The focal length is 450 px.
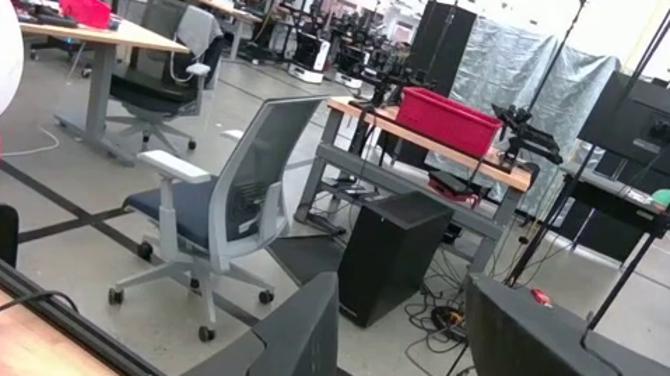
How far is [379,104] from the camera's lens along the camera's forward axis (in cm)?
270.0

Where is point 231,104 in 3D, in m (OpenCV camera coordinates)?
(-1.031, -0.835, 4.626)

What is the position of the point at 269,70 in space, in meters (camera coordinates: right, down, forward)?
(-0.794, -1.429, 5.640)

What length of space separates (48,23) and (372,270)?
1.882 m

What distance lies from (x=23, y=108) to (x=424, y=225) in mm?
2734

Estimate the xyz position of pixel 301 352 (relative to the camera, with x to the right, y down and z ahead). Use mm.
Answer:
(-5, 24, 65)

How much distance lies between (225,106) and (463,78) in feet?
7.537

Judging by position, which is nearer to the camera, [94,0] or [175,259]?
[175,259]

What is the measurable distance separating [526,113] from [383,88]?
844 millimetres

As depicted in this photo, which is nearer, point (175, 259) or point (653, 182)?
point (175, 259)

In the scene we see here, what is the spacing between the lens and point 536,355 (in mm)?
68

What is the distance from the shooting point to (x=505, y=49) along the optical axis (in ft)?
12.862

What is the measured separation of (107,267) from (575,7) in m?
3.854

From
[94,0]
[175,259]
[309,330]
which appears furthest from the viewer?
[94,0]

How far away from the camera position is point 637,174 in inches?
85.66

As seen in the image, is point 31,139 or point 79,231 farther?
point 31,139

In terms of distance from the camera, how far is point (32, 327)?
0.514 meters

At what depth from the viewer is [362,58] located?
4.954 metres

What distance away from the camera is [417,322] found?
7.583 ft

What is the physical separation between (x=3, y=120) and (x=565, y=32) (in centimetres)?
400.7

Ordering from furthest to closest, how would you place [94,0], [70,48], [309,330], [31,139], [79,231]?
[70,48], [31,139], [94,0], [79,231], [309,330]

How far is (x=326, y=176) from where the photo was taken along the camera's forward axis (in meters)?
3.004

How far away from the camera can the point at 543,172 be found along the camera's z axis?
2922 millimetres
